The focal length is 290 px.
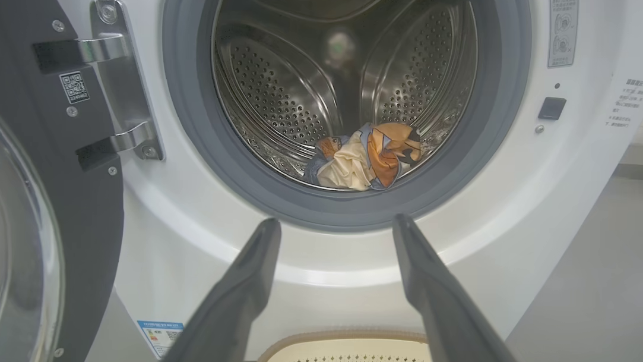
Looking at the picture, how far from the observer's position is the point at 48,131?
201 mm

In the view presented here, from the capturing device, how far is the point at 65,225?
8.54 inches

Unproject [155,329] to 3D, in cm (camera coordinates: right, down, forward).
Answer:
(-24.3, 21.9, 42.8)

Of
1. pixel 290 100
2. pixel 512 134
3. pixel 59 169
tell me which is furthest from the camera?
pixel 290 100

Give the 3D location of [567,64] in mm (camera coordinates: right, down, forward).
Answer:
(226, -108, 245)

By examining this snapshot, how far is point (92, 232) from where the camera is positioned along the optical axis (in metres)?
0.241

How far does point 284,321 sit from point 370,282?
14.0 centimetres

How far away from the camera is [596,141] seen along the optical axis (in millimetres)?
261

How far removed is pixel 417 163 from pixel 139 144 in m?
0.304

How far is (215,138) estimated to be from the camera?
29.4 cm

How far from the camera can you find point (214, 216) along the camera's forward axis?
341 millimetres

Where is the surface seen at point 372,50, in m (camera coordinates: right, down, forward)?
(0.101, -0.253, 0.561)

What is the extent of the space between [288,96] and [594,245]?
943 millimetres

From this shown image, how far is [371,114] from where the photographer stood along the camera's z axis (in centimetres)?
60.9

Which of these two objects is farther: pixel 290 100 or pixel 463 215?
pixel 290 100

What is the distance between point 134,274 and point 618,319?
91.9 cm

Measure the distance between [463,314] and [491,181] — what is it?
296mm

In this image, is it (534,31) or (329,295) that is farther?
(329,295)

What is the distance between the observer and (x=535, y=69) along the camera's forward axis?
249 mm

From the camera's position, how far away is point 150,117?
281 millimetres

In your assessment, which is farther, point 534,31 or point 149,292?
point 149,292

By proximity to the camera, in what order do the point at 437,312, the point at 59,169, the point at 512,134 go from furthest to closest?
the point at 512,134, the point at 59,169, the point at 437,312

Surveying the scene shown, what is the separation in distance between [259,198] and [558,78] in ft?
1.059
